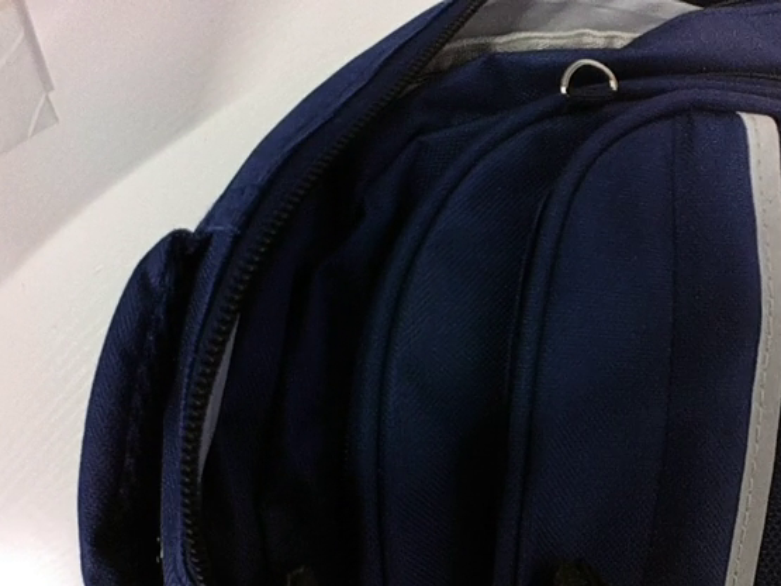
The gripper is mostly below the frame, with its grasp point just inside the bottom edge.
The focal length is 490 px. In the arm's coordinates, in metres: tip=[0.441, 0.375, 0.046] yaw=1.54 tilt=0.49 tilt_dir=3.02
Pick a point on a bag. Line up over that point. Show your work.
Bag: pixel (552, 372)
Spot straight below the gripper: (450, 577)
Offset right in the image ≈ 0.022 m
Offset up in the image ≈ 0.045 m
Image right, in the arm's axes = (cos(yaw), sin(yaw)) = (cos(1.54), sin(1.54)) = (0.031, 1.000)
Image up, in the arm's axes = (-sin(yaw), cos(yaw)) = (-1.000, 0.031)
Move = offset right × image right + offset up × image up = 0.022 × (0.031, 1.000) + 0.045 × (-1.000, 0.031) = (-0.044, 0.023) m
Goal = tip + move = (0.441, 0.375) + (-0.044, 0.023) = (0.397, 0.398) m
Length of the move = √((-0.044)² + 0.023²) = 0.050 m
Already lined up (within 0.02 m)? 0.050 ≥ 0.02, so no
